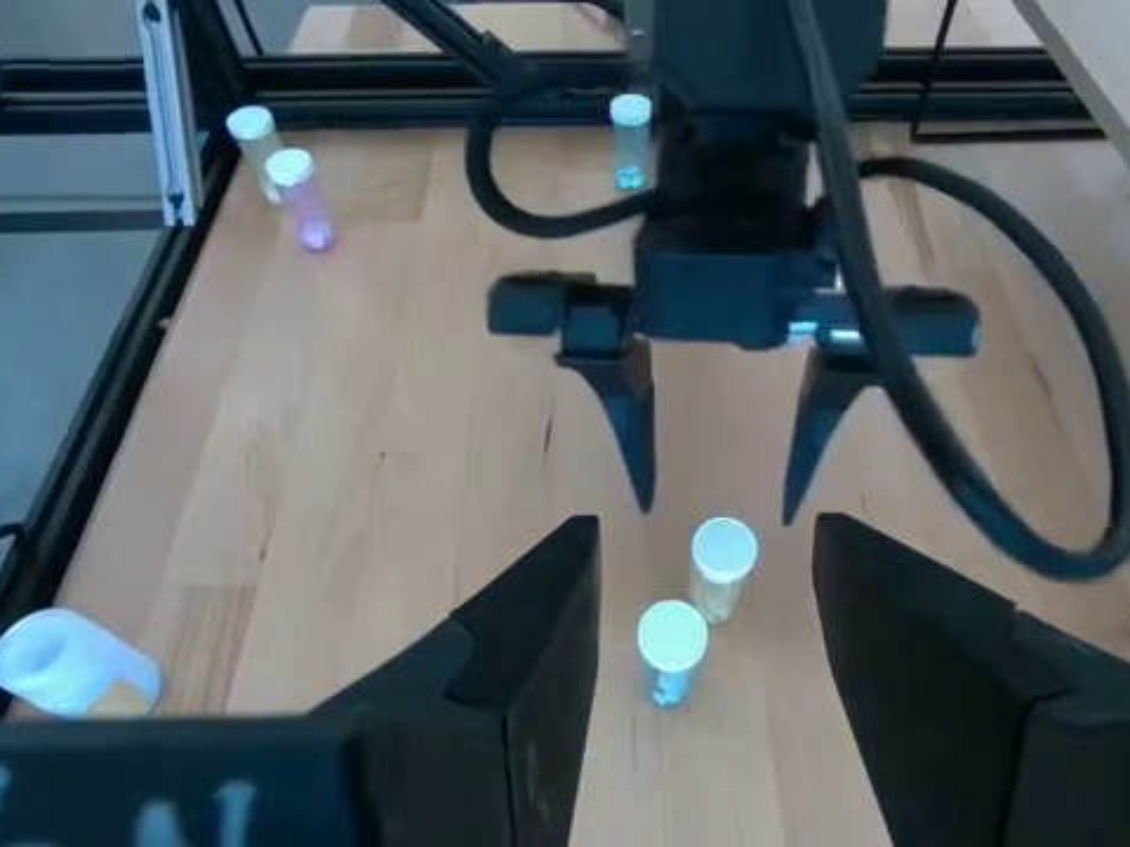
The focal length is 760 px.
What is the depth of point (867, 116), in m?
0.59
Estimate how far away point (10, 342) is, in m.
1.53
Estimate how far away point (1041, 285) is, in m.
0.49
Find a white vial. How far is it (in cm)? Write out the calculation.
Position in the image: (723, 549)
Endpoints: (690, 570), (752, 570)
Size in the image = 752 - 690 = 62 px
True size ≈ 2.5 cm
Depth = focal length · true size / size in the image = 760 · 2.5 / 62 = 30.6 cm
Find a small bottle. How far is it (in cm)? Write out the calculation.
Position in the image: (288, 165)
Endpoints: (282, 149), (329, 247)
Size in the image = √((329 - 282)² + (247 - 149)²) = 109 px
True size ≈ 6.5 cm
Depth = focal length · true size / size in the image = 760 · 6.5 / 109 = 45.3 cm
